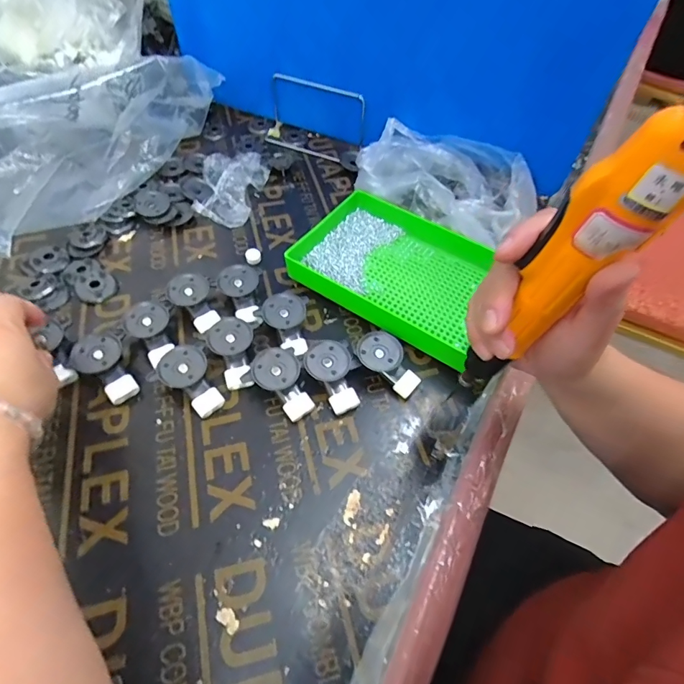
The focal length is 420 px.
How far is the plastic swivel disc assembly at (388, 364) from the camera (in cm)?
41.1
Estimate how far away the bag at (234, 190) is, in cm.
56.2
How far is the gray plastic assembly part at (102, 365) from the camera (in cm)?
39.9
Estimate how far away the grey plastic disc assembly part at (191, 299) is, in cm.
44.3
